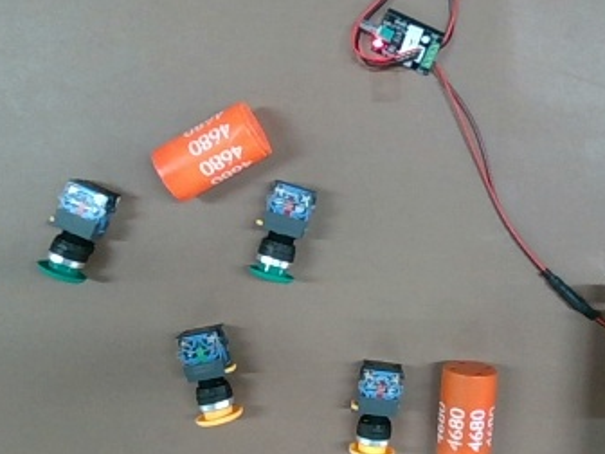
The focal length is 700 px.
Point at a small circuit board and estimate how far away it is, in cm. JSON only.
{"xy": [402, 35], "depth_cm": 54.1}
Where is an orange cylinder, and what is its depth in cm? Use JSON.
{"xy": [229, 143], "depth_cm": 51.8}
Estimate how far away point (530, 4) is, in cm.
54.8
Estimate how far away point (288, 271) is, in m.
0.582
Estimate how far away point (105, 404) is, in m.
0.595
